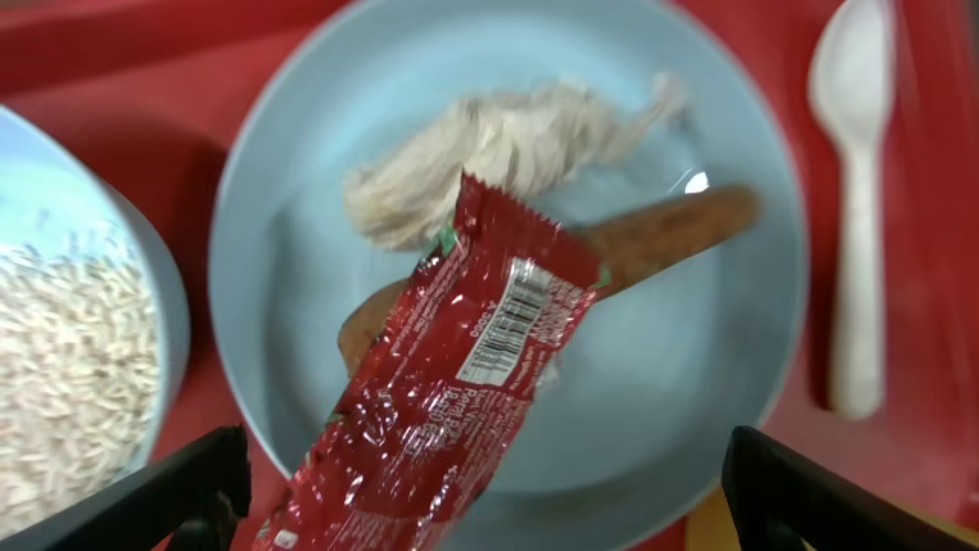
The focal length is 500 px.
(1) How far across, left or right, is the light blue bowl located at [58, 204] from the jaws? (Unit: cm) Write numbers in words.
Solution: left by twelve centimetres
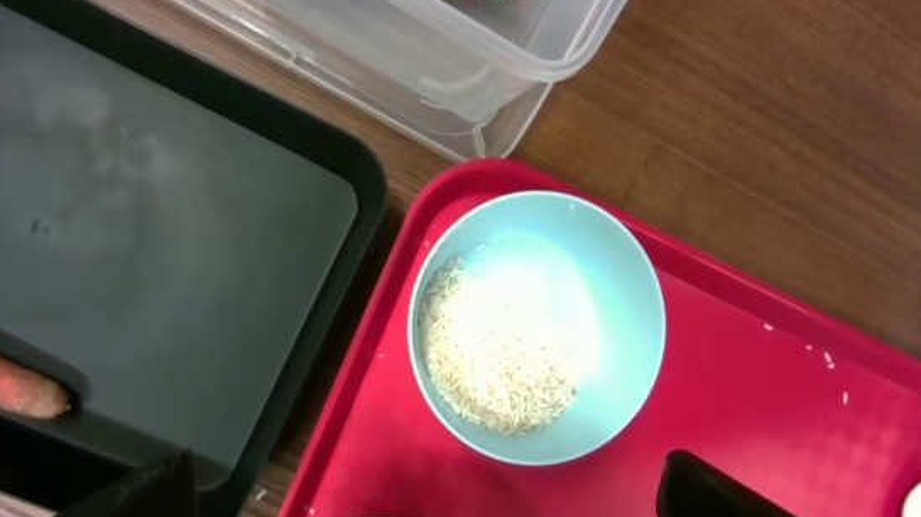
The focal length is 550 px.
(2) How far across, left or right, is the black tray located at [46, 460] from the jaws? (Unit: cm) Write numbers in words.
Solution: left by seventeen centimetres
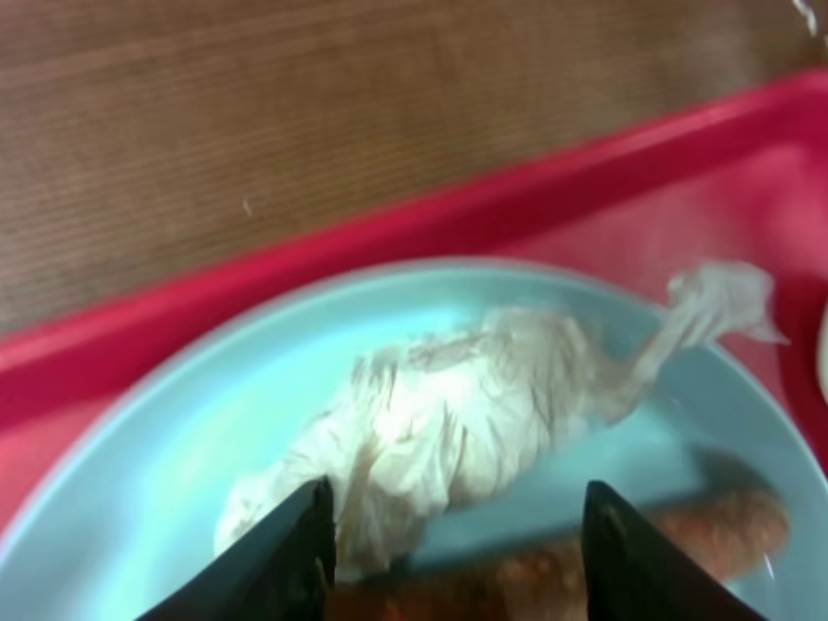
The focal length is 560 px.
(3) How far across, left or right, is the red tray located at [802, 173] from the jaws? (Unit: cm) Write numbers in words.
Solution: right by ten centimetres
